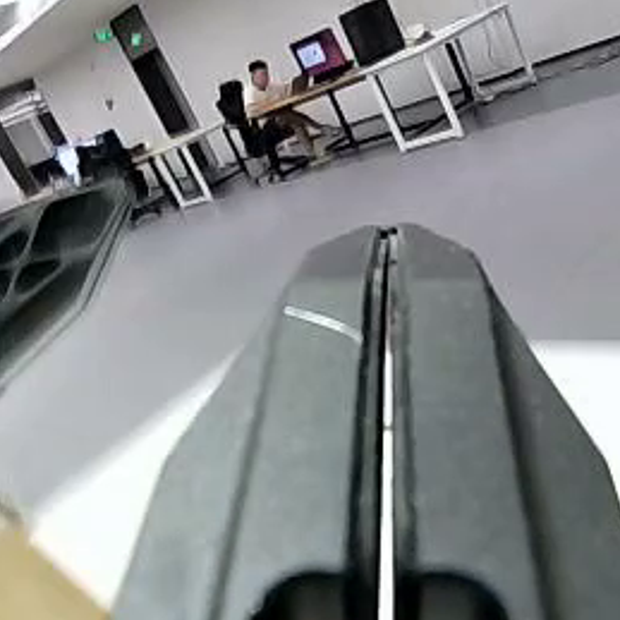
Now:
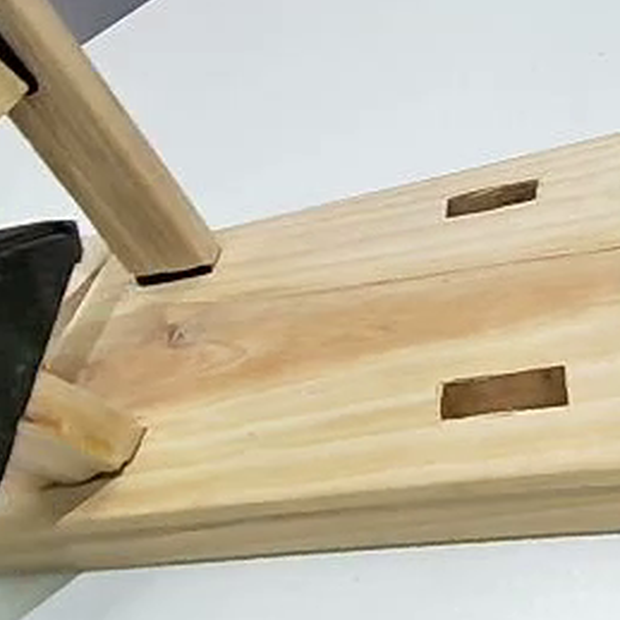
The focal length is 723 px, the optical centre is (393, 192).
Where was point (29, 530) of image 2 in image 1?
out of view
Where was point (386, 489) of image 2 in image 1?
out of view
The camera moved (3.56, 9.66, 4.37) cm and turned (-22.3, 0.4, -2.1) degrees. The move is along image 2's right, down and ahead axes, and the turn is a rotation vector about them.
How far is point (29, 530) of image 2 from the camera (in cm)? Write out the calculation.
Match in image 1: out of view, so can't triangulate
Depth by eye ≈ 22.0 cm
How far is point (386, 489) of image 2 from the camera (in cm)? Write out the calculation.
Match in image 1: out of view, so can't triangulate
Depth by eye ≈ 18.6 cm
